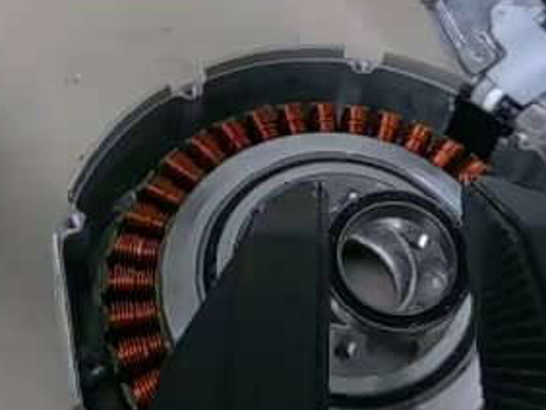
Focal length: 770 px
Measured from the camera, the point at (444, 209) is 0.136 meters away.
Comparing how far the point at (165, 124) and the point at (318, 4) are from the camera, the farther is the point at (318, 4).
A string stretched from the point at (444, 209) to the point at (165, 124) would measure 0.052 meters.
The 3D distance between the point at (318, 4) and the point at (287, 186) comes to 0.078 meters.
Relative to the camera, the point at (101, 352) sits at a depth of 0.115 meters.
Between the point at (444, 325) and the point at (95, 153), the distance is 0.063 meters.
